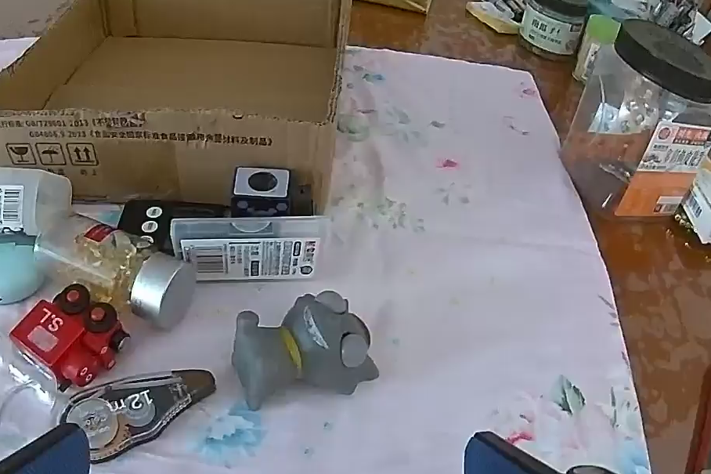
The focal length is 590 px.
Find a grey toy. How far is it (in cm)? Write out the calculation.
Location: (318, 345)
Opposite edges: (232, 366), (369, 334)
Size in pixels = sqrt((369 - 232)^2 + (366 - 334)^2) = 141 px
Real size: about 7.2 cm
Distance = focal length * real size / size in pixels = 590 * 7.2 / 141 = 30.1 cm
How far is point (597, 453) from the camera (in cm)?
28.4
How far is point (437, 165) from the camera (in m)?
0.434
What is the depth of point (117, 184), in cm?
38.0
